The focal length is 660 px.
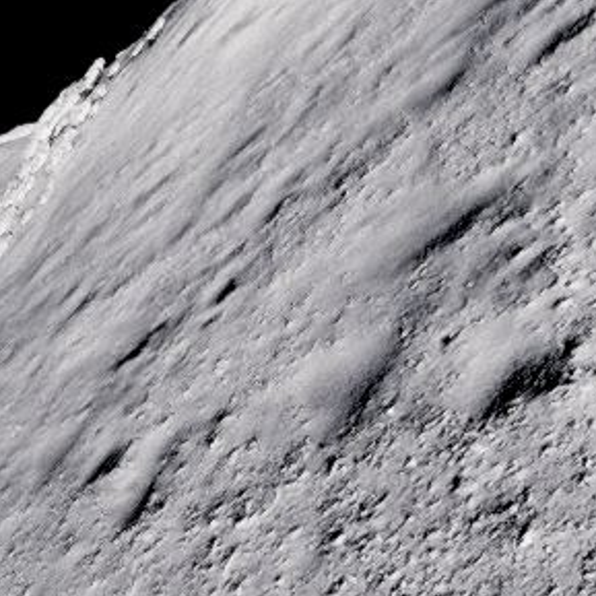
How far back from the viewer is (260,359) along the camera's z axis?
5.97 meters

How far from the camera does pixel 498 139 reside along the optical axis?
624 centimetres

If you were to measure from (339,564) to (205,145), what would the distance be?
31.5 feet

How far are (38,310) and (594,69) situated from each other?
9.67 m

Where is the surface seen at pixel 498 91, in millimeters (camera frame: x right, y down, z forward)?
(1788, -1860, 6866)

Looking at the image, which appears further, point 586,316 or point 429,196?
point 429,196

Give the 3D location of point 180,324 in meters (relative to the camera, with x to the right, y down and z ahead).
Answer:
(-1.41, 0.34, 7.64)

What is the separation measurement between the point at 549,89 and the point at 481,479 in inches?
155

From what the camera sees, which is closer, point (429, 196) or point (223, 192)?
point (429, 196)

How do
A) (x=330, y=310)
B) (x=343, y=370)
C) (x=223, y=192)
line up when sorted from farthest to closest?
(x=223, y=192)
(x=330, y=310)
(x=343, y=370)

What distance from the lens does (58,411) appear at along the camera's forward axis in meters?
8.13

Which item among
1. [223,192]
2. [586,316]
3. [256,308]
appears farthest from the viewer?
[223,192]

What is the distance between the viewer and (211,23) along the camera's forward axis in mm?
16938

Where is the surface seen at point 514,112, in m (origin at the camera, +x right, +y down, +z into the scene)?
(1.81, -1.55, 6.40)

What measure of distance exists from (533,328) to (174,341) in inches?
166

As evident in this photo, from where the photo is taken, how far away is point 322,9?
1289 centimetres

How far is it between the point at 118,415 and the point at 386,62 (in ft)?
19.0

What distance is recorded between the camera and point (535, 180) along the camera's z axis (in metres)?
5.47

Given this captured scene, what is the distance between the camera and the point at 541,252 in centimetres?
480

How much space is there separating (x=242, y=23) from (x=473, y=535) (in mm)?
14063

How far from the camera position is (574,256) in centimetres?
457

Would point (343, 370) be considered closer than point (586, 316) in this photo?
No

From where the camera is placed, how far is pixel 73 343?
9.53m
